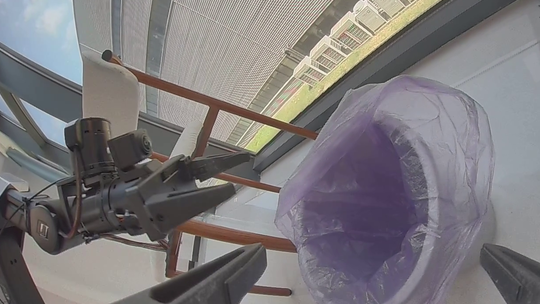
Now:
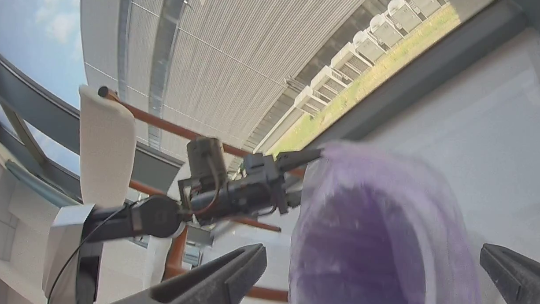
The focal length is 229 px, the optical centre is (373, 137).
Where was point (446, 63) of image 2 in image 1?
[446, 28]
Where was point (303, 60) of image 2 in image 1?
[302, 28]
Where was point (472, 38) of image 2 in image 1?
[472, 3]
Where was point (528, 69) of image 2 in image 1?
[528, 31]
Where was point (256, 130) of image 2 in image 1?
[254, 101]
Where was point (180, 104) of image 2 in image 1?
[177, 76]
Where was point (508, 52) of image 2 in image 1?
[507, 18]
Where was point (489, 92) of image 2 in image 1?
[489, 56]
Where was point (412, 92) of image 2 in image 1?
[413, 58]
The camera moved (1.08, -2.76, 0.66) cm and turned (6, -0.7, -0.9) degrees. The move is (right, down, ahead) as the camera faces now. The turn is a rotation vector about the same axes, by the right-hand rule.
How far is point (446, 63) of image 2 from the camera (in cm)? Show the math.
In image 1: (446, 28)
Lens distortion: too large to triangulate
Estimated depth ≈ 50.7 cm
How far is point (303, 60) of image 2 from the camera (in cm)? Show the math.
In image 1: (302, 28)
Lens distortion: too large to triangulate
Estimated depth ≈ 60.1 cm
